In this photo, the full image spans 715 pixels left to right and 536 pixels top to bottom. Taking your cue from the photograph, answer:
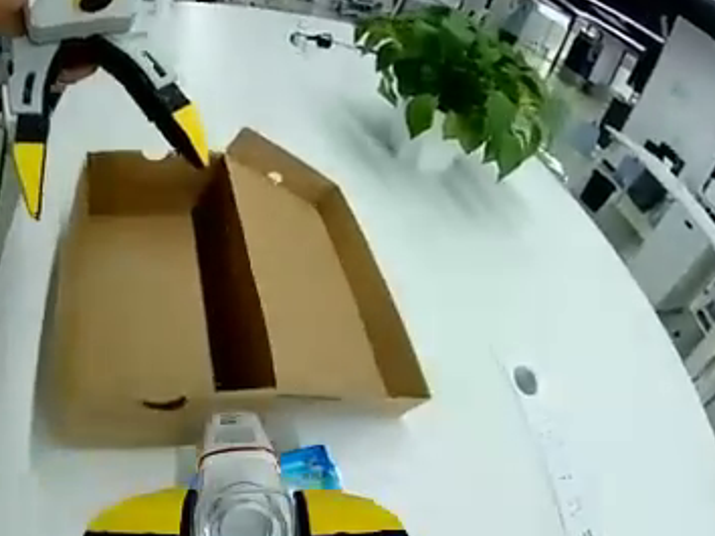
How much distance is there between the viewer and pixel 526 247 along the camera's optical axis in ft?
2.39

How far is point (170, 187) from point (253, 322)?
0.22m

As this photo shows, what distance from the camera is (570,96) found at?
16.182 feet

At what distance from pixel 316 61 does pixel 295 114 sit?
40.3 cm

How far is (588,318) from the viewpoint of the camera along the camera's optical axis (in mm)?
659

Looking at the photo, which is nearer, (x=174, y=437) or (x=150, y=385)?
(x=174, y=437)

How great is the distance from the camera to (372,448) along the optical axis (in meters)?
0.36

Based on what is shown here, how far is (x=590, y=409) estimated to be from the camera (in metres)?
0.51

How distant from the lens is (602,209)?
3.47 meters

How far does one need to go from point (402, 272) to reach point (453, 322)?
0.299ft

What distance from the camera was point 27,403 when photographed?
26.1cm

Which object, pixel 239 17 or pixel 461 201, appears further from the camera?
pixel 239 17

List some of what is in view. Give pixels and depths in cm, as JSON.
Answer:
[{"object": "shoe box", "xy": [205, 296], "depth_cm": 40.9}, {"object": "potted plant", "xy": [467, 85], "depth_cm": 62.1}]

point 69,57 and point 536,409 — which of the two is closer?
point 69,57

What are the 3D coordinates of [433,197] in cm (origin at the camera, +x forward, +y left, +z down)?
(72.4, -13.4, -12.1)

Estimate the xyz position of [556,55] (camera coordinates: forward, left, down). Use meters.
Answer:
(5.169, -3.070, -3.030)

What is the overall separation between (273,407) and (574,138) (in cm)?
505.3

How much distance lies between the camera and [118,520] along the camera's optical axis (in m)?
0.07
